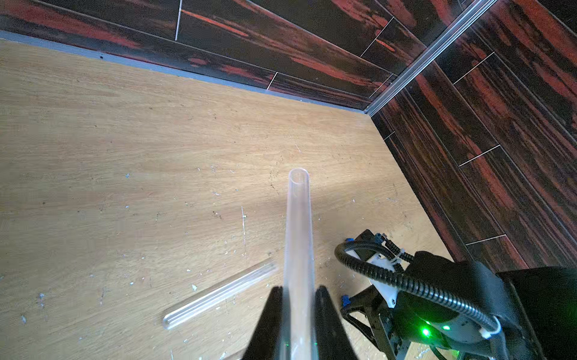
Question: If I drew a straight line from the point at (374, 187) to the point at (240, 223), how long would it be, in inches? Just the number.
Answer: 17.1

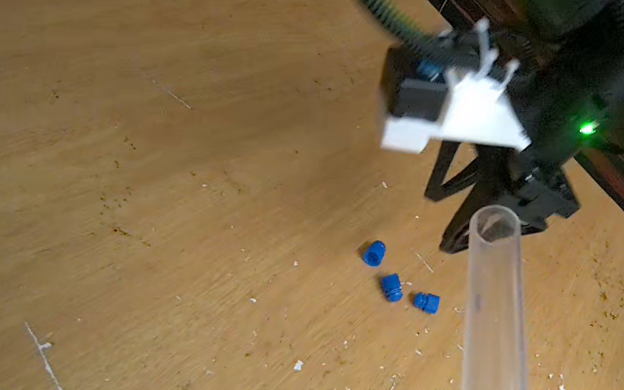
Question: If I drew a straight line from the point at (519, 87) to the point at (264, 2), how long would it be, in inches? Just the number.
Answer: 16.2

